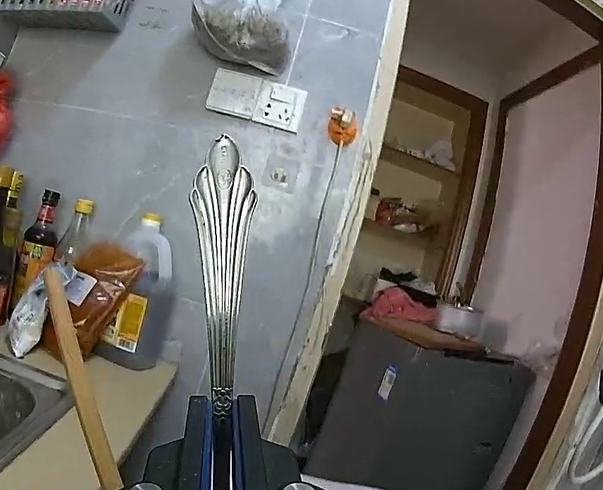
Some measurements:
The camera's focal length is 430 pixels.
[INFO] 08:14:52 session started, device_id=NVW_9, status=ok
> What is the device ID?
The device ID is NVW_9.
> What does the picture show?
A gripper holding a decorative silver utensil by its head end in a kitchen, with bottles on the left and an opening to another area on the right.
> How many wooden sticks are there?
Just one.
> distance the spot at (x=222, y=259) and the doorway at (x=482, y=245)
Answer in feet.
~6.7 feet
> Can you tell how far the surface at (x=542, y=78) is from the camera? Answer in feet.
~5.4 feet
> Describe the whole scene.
A gripper holds up an ornate silver utensil handle in front of a grey tiled kitchen wall. Bottles and bagged goods stand on a counter by a sink on the left, with a wooden stick in front of them. On the right, an opening leads to an area with a dark grey appliance-like box, a pink cloth, a pot and shelves.
